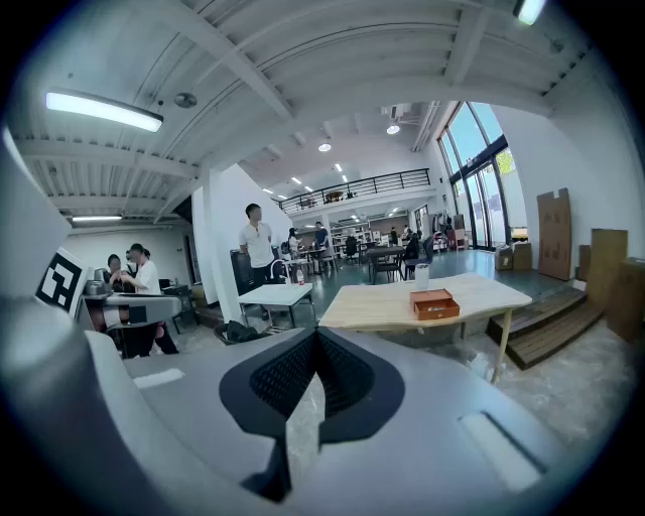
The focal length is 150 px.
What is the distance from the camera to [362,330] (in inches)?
31.23

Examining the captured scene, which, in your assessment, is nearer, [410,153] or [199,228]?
[199,228]

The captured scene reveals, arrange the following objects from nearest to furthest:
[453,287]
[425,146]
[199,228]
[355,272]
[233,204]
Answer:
[453,287]
[199,228]
[233,204]
[355,272]
[425,146]

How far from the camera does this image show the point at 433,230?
5162mm

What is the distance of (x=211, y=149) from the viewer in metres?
1.65

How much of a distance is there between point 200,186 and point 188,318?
8.648ft

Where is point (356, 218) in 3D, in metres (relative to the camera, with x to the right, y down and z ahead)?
(1.725, -1.740, 7.188)

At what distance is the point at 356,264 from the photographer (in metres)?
5.14

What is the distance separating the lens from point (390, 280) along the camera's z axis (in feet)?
9.21

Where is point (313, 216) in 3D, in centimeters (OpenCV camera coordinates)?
(-32.8, -181.7, 718.4)

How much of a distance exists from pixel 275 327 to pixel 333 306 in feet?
3.71

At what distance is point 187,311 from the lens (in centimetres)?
242.0

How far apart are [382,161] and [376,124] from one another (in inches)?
65.57

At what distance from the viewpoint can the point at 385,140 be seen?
18.602 ft

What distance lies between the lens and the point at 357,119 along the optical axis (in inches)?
189.21

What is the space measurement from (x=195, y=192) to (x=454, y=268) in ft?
18.32

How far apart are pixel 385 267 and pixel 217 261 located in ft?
8.55

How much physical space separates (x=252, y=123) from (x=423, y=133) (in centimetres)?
625.7

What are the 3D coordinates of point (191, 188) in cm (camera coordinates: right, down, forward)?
(-236.7, -119.6, 218.0)

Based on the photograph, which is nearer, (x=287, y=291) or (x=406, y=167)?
(x=287, y=291)

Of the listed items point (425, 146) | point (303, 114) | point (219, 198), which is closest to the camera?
point (303, 114)

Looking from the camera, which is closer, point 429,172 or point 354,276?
point 354,276

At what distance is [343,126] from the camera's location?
541.0 centimetres
